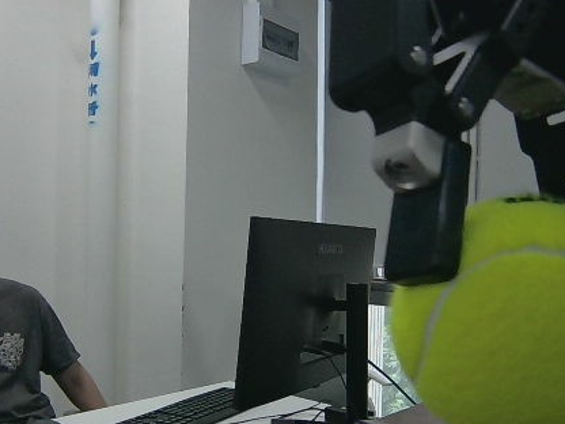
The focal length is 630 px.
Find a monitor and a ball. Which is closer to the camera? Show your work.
Monitor: at (303, 268), depth ≈ 114.1 cm
Ball: at (526, 349), depth ≈ 14.7 cm
Compare the depths: 14.7 < 114.1
Answer: ball
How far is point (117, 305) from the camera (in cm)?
258.7
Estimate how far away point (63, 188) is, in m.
2.576
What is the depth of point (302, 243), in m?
1.129
